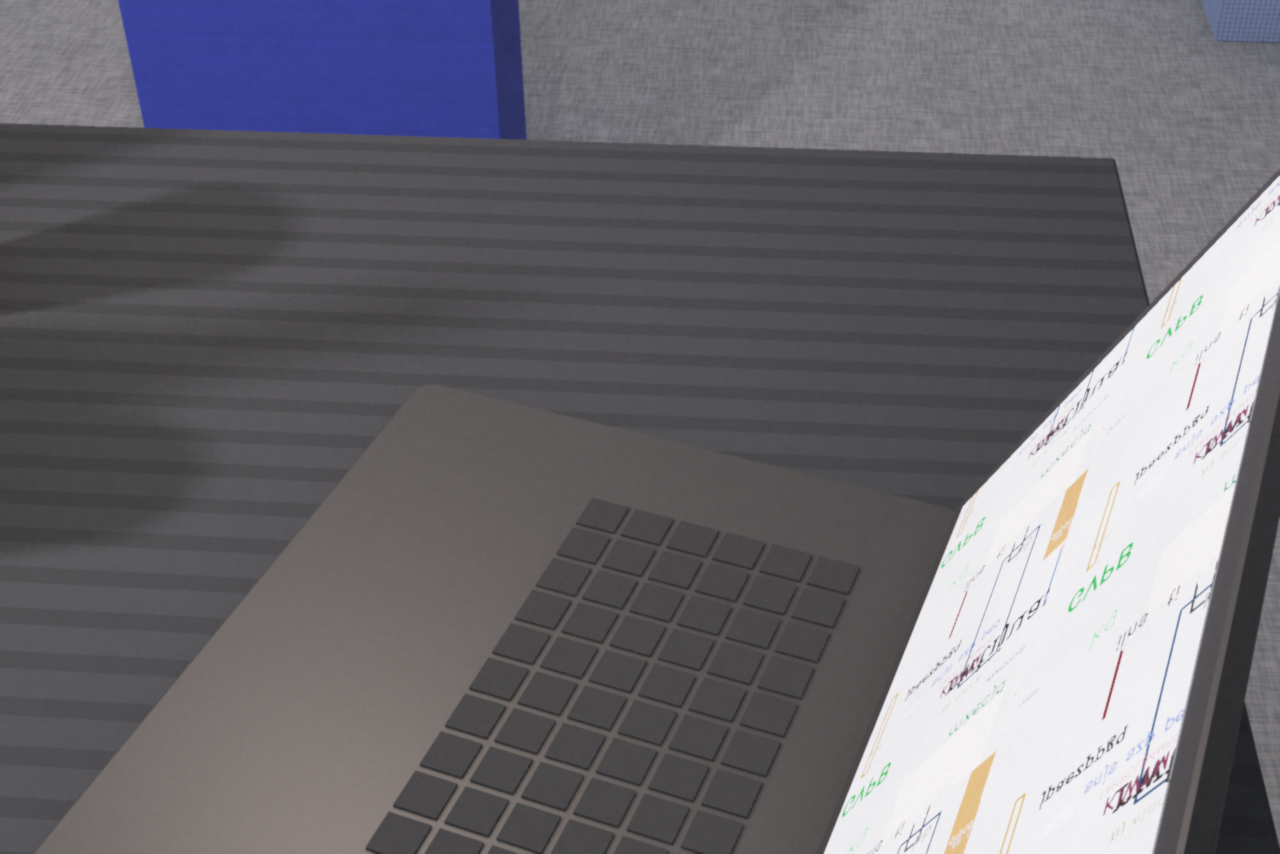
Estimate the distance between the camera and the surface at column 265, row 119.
2.204 meters
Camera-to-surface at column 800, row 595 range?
0.678 meters
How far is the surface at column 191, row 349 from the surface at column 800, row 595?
0.320 meters
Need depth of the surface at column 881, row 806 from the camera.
0.545 meters
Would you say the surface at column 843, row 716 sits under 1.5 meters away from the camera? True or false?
True
